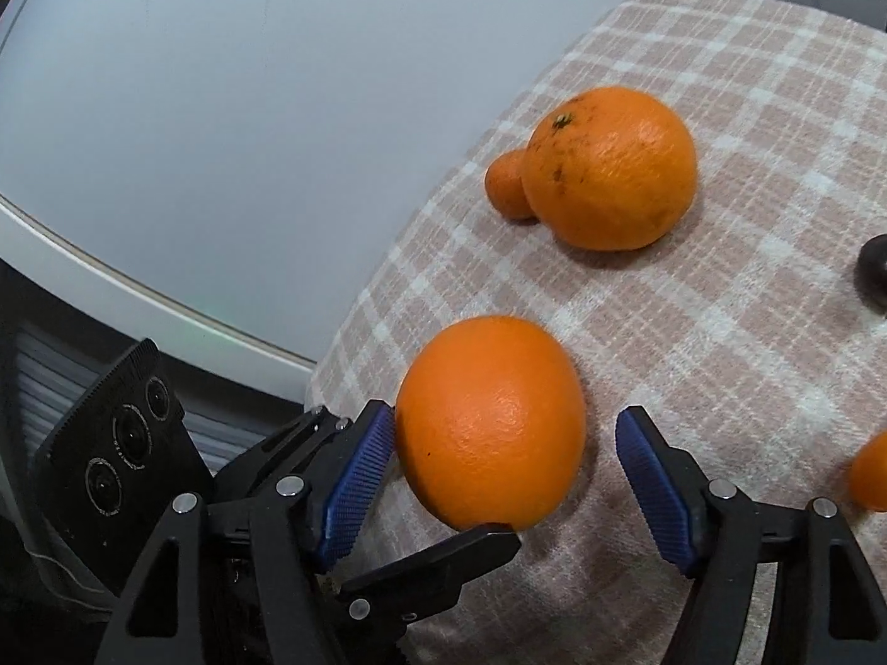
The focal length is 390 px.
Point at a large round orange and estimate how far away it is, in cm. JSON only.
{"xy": [492, 402], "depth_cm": 9.8}
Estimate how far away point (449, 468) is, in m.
0.096
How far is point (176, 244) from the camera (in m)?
0.195
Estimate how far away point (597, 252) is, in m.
0.163
